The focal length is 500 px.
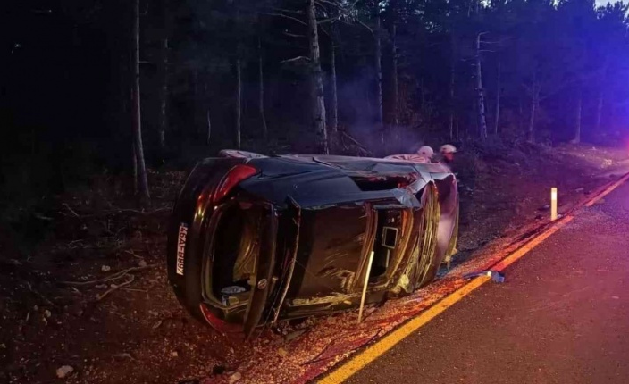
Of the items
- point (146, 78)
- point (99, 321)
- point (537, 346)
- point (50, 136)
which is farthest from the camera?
point (146, 78)

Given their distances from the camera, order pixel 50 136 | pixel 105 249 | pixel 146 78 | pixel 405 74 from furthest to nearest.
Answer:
pixel 405 74 → pixel 146 78 → pixel 50 136 → pixel 105 249

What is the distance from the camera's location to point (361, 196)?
428 cm

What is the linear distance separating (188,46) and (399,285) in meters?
15.2

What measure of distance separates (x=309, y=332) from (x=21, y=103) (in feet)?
49.1

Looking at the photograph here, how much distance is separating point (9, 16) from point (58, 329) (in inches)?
580

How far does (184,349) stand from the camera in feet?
14.5

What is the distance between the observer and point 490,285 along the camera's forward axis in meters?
5.24

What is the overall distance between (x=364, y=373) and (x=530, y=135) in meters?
35.2

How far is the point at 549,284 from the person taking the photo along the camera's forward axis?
5.25 metres

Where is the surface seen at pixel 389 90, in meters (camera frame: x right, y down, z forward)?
(4.00, -5.44, 27.06)

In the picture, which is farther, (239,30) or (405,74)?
(405,74)

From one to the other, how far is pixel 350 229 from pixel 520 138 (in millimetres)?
26744

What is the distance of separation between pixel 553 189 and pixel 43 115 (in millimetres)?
14942

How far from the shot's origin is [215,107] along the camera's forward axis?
25.3 meters

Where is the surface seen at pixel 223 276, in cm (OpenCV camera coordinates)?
(-77, 72, 429)

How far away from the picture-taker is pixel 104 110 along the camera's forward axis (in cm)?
1809

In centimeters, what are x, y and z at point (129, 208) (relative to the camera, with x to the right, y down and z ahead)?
(-380, 34, 1038)

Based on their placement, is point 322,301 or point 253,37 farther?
point 253,37

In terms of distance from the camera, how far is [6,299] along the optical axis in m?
4.55

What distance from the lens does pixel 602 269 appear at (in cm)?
575

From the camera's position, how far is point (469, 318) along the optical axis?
4368 mm

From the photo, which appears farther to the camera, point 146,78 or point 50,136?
point 146,78
